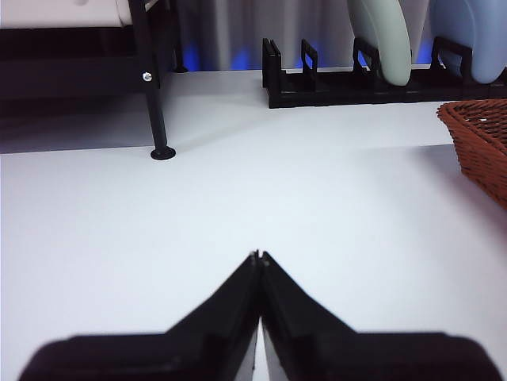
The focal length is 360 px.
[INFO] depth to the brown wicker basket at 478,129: 32 cm
